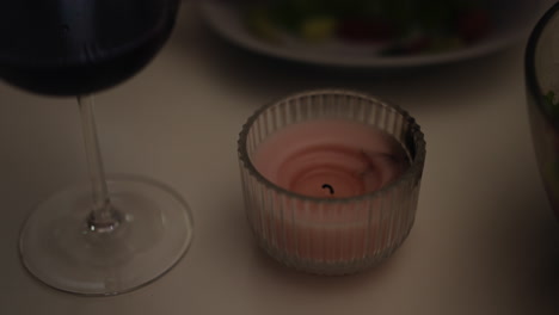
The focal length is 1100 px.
the pink candle wax at 327,179 width, estimated (mm) = 64
the wine glass stem at 97,172 width, estimated (mm) = 6
physical length of the wine glass base at 106,251 (mm) = 76
